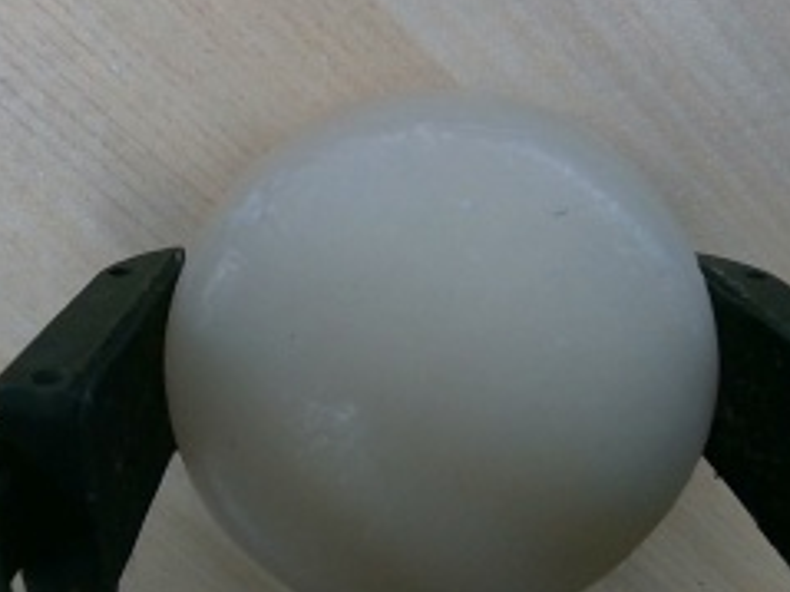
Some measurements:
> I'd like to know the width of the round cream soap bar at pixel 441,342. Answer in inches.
Looks like 2.4 inches.
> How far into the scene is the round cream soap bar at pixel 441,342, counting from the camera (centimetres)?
7.5 centimetres from the camera.
